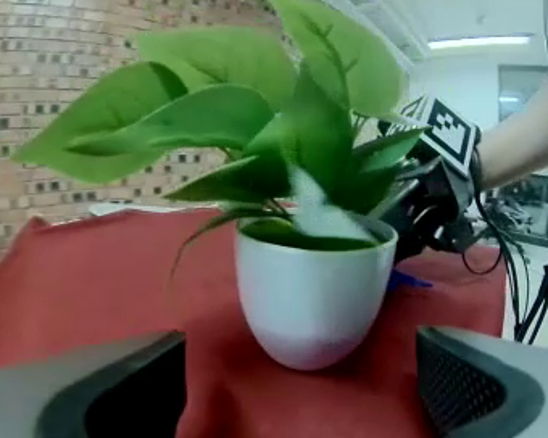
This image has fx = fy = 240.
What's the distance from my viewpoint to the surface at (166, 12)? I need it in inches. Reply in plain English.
The distance from the camera to the surface at (166, 12) is 52.3 in.
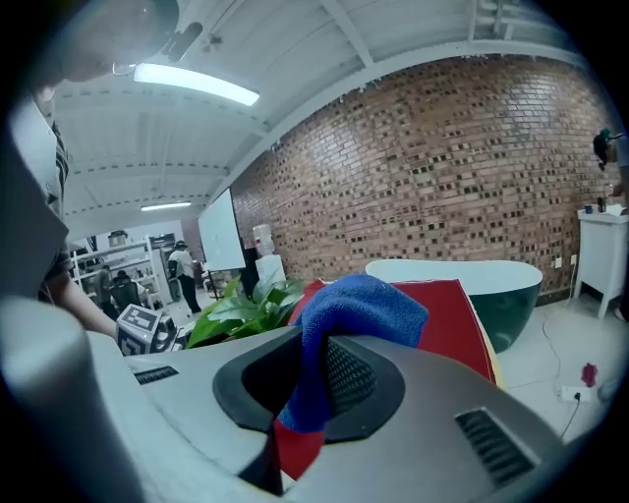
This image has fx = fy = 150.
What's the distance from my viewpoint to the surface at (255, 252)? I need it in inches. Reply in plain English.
The distance from the camera to the surface at (255, 252) is 114.4 in.
